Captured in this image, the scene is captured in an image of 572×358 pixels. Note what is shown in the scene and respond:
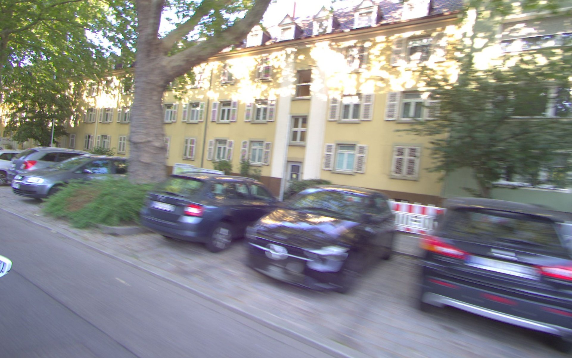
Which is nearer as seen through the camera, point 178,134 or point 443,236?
point 443,236

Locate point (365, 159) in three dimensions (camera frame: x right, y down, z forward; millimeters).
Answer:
(4495, -1501, 16914)

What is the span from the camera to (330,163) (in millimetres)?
18000

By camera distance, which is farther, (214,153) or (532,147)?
(214,153)

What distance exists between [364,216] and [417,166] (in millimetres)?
11927

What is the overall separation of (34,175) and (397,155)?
15.5 m

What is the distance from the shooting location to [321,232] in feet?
14.3

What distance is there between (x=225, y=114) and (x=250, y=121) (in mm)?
2915

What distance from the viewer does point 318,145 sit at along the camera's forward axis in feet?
60.1

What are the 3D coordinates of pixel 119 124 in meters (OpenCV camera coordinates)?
(-17.26, -6.15, 30.21)

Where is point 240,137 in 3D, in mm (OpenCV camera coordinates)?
(-3431, -3488, 21779)

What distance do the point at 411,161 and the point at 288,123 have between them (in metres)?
8.09

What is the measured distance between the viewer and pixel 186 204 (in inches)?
208

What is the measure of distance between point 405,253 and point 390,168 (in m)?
9.57

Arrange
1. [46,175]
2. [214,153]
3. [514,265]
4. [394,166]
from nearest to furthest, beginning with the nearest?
[514,265]
[46,175]
[394,166]
[214,153]

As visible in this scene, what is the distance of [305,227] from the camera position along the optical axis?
4.43m

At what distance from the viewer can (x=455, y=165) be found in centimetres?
1082

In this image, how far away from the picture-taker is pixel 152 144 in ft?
27.6

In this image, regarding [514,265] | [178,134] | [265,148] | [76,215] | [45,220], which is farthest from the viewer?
[178,134]

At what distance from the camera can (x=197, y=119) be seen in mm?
24684

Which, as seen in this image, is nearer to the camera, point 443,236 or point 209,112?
point 443,236

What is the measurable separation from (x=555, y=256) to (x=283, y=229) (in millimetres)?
3171

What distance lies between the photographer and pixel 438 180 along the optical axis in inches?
590
